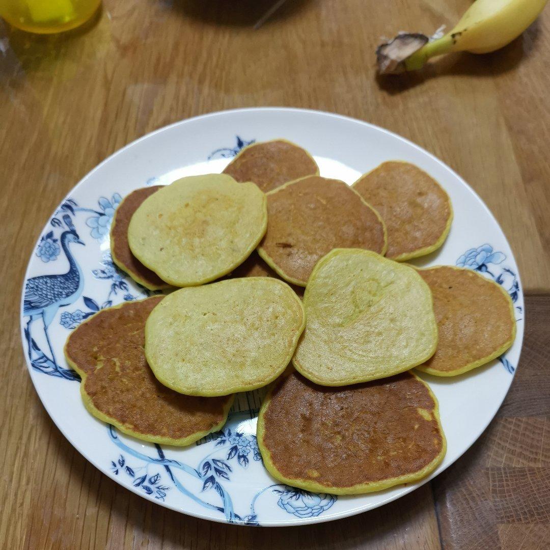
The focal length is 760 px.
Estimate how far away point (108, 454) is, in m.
0.372
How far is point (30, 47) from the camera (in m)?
0.552
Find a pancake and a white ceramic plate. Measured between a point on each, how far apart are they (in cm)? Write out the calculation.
Pancake: at (350, 434), depth ≈ 37.5 cm
White ceramic plate: at (232, 451), depth ≈ 38.1 cm
Difference in the image plane ≈ 5.9 cm
Depth difference = 38.1 − 37.5 = 0.6 cm
Straight-line distance = √(difference in the image plane² + depth difference²) = √(5.9² + 0.6²) = 5.9 cm
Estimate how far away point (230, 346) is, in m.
0.381
